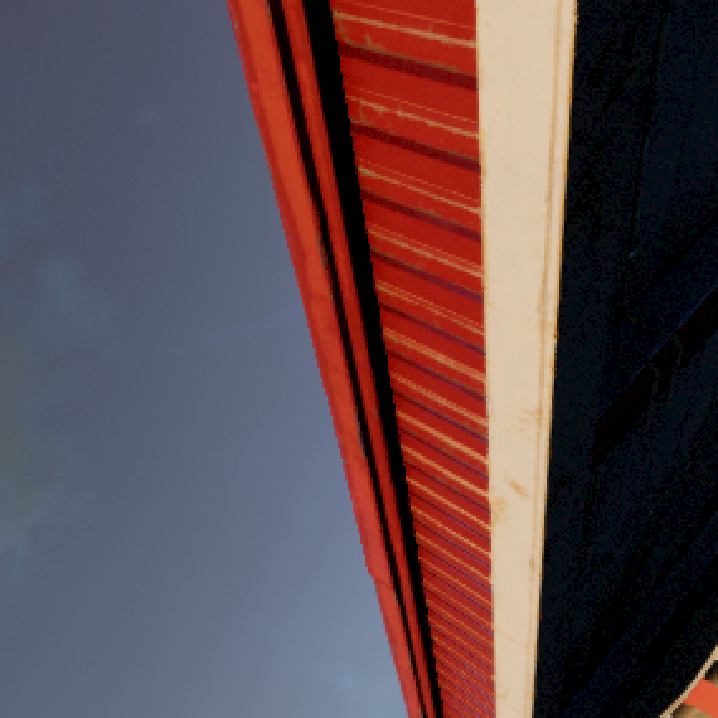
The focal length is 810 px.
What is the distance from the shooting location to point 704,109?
281 centimetres

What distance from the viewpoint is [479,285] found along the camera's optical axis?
79.2 inches

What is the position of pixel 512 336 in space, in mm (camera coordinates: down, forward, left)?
(-40, 2001, -374)

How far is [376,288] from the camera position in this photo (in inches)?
91.4

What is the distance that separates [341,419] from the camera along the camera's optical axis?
2.73 m

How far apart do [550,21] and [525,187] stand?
1.07 ft

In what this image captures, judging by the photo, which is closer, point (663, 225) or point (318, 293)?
point (318, 293)

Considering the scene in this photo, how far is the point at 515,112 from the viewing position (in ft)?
5.31

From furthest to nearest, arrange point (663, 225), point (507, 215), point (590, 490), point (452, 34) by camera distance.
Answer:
point (590, 490) > point (663, 225) > point (507, 215) > point (452, 34)

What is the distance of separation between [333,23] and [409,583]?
2224 mm

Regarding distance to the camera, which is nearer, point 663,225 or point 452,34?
point 452,34

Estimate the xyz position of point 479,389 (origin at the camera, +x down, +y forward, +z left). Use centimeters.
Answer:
(10, 226, -34)

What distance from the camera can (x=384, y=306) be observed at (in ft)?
7.70

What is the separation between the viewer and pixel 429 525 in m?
3.02

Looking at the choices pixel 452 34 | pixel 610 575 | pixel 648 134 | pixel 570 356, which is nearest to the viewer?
pixel 452 34

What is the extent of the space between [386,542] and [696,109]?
1822 mm

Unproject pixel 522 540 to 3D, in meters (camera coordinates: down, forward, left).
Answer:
(0.60, 2.56, -0.53)

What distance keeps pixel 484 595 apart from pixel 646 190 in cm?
154

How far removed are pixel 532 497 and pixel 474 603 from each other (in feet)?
3.27

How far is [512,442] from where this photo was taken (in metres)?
2.27

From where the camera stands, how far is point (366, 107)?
6.32 feet

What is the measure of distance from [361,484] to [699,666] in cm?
426

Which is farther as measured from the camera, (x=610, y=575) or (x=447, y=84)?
(x=610, y=575)
